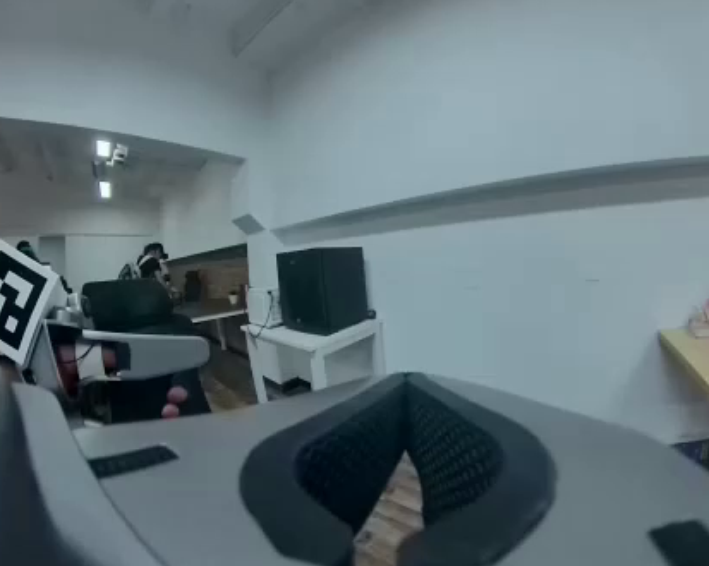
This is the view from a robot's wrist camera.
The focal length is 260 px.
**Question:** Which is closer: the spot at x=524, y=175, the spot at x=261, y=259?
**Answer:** spot at x=524, y=175

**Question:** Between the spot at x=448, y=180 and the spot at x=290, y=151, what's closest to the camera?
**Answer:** spot at x=448, y=180

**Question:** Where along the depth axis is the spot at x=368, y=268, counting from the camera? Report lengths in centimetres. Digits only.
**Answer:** 179.8

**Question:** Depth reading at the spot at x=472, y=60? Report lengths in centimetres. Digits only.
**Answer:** 98.6

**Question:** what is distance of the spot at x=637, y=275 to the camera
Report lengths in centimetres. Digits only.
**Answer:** 74.1

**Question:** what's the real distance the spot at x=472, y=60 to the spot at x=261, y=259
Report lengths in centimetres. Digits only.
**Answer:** 231.9

